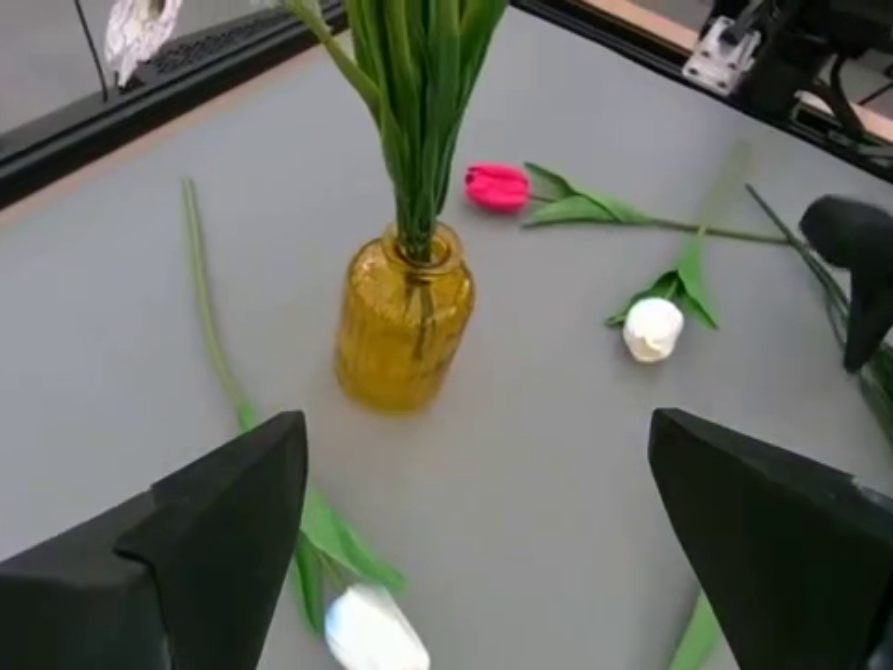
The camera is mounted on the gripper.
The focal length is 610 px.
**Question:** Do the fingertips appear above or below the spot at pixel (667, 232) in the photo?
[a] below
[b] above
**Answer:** [a]

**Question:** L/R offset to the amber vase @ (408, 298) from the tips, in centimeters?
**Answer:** 1.6cm left.

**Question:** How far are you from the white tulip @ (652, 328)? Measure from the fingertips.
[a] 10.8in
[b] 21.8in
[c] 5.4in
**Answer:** [a]

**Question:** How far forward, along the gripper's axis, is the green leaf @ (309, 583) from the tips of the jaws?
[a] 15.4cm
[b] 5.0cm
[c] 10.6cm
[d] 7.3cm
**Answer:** [c]

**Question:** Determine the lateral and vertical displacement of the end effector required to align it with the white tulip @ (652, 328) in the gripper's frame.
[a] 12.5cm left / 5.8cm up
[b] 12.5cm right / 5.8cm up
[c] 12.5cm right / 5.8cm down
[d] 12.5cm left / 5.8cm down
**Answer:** [c]

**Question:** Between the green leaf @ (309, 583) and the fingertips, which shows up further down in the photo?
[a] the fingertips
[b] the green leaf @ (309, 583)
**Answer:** [b]

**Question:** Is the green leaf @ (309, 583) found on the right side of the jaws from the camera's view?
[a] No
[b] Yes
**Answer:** [a]

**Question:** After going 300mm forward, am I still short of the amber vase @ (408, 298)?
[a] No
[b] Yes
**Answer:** [a]

